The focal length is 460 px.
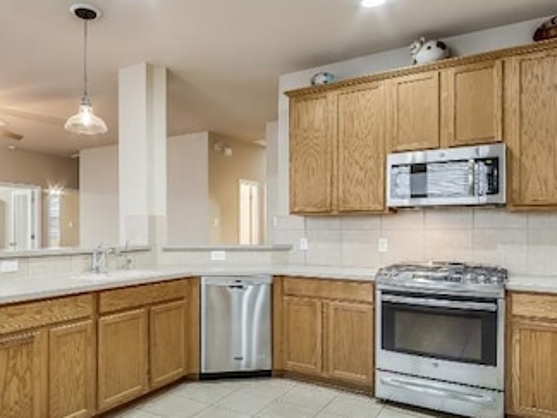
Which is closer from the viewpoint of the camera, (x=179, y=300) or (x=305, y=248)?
(x=179, y=300)

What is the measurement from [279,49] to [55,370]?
2.97 metres

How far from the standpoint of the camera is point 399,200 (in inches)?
141

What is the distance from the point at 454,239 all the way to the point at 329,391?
4.88ft

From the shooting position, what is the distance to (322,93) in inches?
157

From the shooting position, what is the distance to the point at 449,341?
3180 mm

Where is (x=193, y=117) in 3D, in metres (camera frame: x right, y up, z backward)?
(-1.17, 1.20, -6.14)

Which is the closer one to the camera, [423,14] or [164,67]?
[423,14]

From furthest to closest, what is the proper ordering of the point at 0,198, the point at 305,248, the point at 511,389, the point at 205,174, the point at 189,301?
the point at 0,198 > the point at 205,174 > the point at 305,248 > the point at 189,301 > the point at 511,389

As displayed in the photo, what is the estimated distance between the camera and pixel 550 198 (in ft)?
10.6

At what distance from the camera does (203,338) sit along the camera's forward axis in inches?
142

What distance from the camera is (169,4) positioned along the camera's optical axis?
306 cm

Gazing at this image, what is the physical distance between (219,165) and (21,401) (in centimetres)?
537

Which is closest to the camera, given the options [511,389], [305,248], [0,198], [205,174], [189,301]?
[511,389]

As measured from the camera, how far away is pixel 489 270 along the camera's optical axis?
333 cm

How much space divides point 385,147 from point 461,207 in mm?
714

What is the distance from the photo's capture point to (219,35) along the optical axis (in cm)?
360

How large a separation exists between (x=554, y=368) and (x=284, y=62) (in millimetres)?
3061

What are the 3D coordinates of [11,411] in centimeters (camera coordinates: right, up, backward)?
(-138, -105, -216)

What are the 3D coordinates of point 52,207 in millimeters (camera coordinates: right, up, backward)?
(-4326, 25, -8307)

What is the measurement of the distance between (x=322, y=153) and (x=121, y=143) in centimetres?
177

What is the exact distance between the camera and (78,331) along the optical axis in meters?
2.57

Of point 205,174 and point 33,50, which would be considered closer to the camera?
point 33,50
